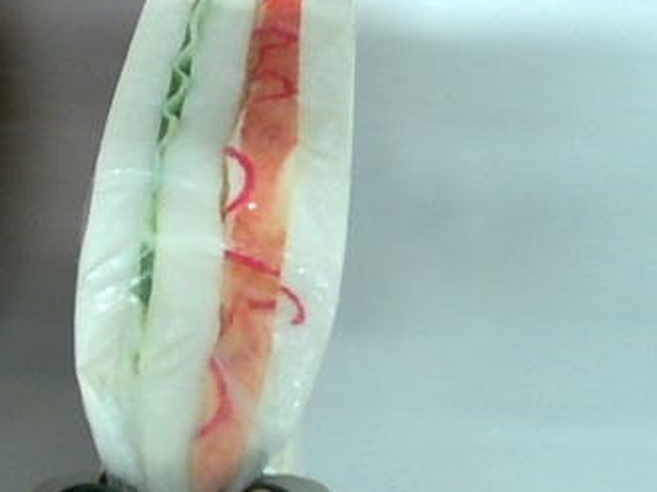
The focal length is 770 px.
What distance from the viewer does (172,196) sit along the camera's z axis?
0.413 feet

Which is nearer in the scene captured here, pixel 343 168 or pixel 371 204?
pixel 343 168

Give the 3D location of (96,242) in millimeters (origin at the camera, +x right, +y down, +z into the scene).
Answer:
(-38, -1, 125)

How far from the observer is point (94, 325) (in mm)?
122

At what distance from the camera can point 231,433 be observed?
0.120 m

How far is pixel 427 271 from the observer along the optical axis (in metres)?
0.292

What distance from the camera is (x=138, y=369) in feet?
0.394

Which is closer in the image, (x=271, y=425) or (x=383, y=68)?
(x=271, y=425)

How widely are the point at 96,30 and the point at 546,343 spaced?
20.2 centimetres

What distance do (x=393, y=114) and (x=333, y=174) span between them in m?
0.140

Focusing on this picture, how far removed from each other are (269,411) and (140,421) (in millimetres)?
20

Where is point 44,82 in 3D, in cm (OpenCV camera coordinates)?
(-9.8, -5.6, 25.6)

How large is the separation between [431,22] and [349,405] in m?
0.152

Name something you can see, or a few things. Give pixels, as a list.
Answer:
- clear-wrapped triangular sandwich [219,232]

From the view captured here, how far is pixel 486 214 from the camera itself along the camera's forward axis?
11.14 inches

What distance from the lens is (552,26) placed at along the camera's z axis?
25.7 cm

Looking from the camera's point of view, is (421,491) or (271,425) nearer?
(271,425)

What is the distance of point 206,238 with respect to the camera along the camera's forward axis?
0.408 ft
